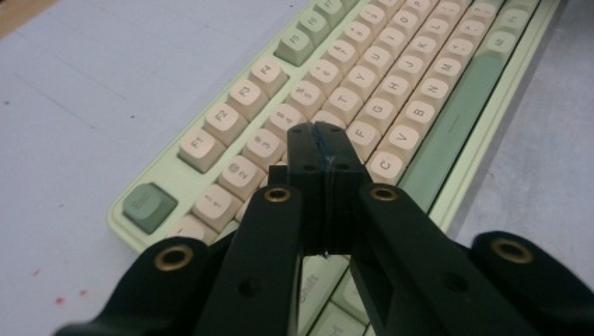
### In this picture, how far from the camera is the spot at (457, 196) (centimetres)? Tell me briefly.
The range from the camera to the spot at (457, 196) is 14.8 cm.

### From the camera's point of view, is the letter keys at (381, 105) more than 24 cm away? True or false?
false

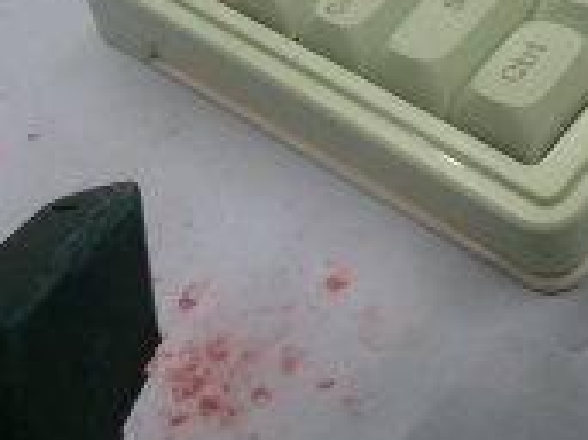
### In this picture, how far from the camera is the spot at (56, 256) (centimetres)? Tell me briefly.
The range from the camera to the spot at (56, 256) is 8.7 cm.

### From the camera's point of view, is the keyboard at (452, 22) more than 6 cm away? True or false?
true

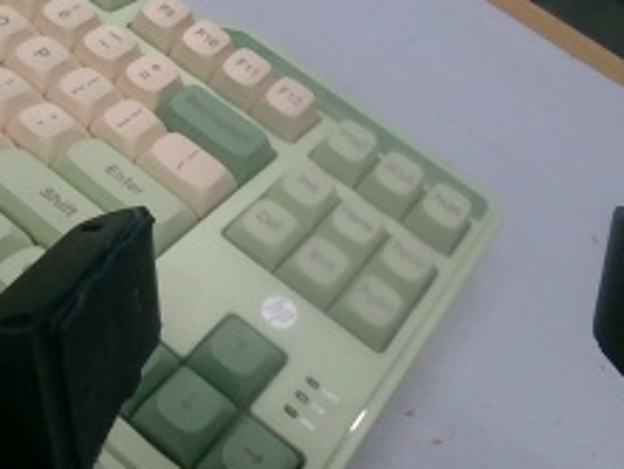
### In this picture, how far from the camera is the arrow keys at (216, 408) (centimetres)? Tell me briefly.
The range from the camera to the arrow keys at (216, 408) is 14.4 cm.

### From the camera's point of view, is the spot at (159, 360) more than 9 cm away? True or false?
true

